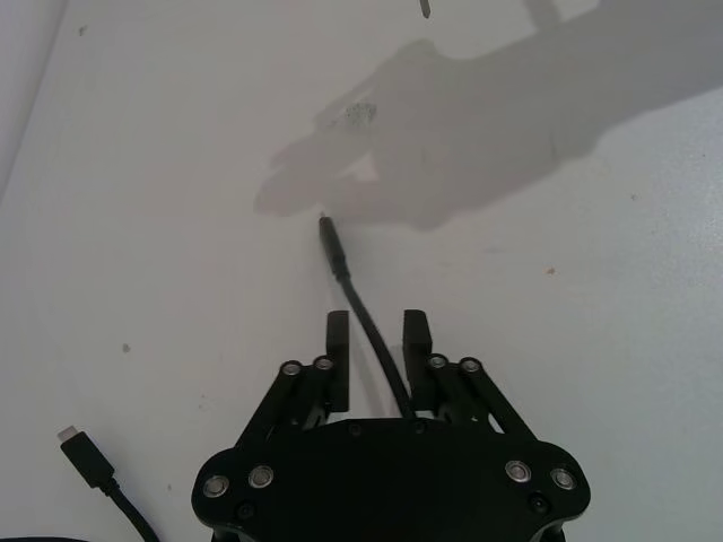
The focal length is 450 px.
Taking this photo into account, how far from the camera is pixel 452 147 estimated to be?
240mm

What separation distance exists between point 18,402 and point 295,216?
22.7cm

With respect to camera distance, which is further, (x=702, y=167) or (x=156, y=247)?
(x=156, y=247)

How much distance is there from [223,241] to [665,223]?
23.5cm

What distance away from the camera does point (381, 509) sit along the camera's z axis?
0.098 m

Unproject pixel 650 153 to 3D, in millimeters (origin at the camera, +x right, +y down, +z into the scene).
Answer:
(135, -56, 205)

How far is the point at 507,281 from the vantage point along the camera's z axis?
21.3cm

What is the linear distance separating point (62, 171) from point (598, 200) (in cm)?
38.4

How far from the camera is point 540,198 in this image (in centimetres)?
21.7

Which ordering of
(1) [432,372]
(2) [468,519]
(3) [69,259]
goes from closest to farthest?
(2) [468,519] → (1) [432,372] → (3) [69,259]

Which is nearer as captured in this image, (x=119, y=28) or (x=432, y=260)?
(x=432, y=260)

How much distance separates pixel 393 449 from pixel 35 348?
0.975ft

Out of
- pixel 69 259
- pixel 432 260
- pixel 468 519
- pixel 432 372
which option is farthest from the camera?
pixel 69 259

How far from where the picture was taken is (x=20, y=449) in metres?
0.287

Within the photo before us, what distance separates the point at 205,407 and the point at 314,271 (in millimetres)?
98

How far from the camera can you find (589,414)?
0.189 meters

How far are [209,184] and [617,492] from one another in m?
0.275

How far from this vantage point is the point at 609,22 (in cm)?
23.1

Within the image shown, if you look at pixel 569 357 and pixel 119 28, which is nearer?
pixel 569 357

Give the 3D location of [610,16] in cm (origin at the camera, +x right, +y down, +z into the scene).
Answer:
(13.2, -13.5, 23.2)

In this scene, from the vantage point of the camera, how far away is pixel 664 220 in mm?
198

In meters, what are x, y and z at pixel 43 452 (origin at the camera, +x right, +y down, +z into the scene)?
(-0.202, 0.114, 0.281)

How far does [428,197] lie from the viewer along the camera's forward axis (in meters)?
0.238
